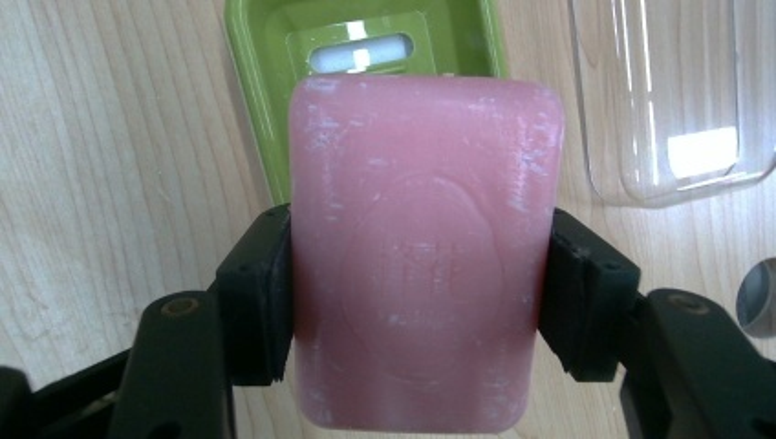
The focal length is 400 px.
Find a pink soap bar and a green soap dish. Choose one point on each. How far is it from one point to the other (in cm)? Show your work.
Pink soap bar: pixel (427, 152), depth ~ 6.7 cm
Green soap dish: pixel (297, 39), depth ~ 14.6 cm
Gap in the image plane ~ 6.8 cm
Depth gap = 14.6 - 6.7 = 7.9 cm
Straight-line distance = sqrt(gap in the image plane**2 + depth gap**2) = sqrt(6.8**2 + 7.9**2) = 10.4 cm
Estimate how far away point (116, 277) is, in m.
0.158
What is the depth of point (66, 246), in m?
0.153
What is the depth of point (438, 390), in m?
0.079
